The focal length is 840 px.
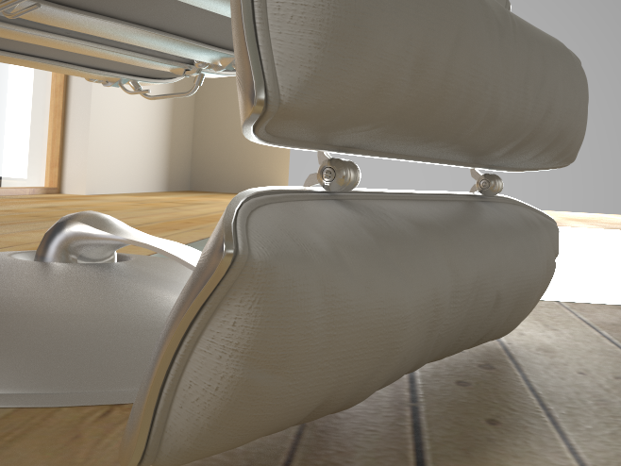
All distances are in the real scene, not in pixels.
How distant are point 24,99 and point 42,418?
3.54 meters

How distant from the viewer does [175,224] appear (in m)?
2.35

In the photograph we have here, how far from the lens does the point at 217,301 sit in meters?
0.38

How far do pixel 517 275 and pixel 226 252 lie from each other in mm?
374

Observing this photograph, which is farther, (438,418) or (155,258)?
(155,258)

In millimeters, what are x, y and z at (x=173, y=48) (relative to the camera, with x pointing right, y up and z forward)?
(-134, 180, 814)

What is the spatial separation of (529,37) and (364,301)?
279 mm

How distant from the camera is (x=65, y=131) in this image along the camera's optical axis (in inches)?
167

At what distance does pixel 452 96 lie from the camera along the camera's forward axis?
0.47 meters

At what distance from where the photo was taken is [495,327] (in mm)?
683

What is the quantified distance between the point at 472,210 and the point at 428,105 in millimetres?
240

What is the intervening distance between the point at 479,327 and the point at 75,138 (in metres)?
3.84

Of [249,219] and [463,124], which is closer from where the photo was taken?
[249,219]

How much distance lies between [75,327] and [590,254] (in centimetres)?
168

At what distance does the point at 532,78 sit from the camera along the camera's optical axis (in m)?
0.60

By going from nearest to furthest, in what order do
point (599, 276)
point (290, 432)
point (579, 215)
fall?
point (290, 432) → point (599, 276) → point (579, 215)

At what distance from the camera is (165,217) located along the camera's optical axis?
8.80ft

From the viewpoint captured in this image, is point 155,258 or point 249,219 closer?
point 249,219

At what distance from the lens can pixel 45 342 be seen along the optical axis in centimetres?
59

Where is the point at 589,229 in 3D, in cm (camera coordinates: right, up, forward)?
(114, 1, 338)

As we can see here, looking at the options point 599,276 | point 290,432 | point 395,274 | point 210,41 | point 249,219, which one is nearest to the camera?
point 249,219

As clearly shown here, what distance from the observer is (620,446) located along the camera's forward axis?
0.51 m

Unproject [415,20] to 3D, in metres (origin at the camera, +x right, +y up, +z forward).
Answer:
(0.05, 0.11, 0.41)
